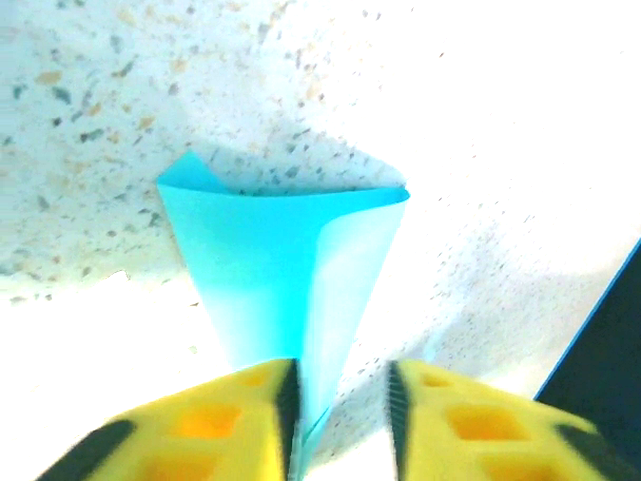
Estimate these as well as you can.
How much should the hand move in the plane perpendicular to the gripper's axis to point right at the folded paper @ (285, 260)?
left 17 mm, then up 10 mm
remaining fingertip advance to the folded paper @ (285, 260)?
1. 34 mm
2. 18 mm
1
